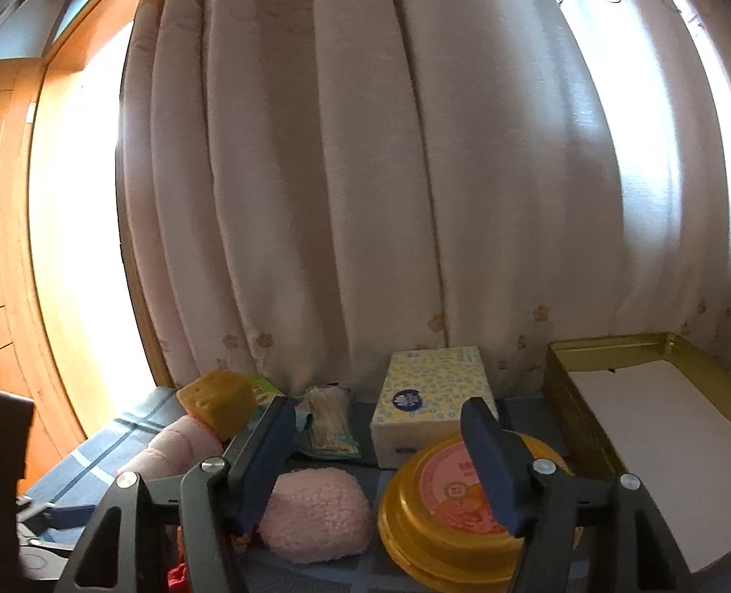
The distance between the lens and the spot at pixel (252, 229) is 28.6 centimetres.
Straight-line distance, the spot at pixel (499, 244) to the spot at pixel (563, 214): 6.9 centimetres.
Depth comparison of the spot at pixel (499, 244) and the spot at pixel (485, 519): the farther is the spot at pixel (499, 244).
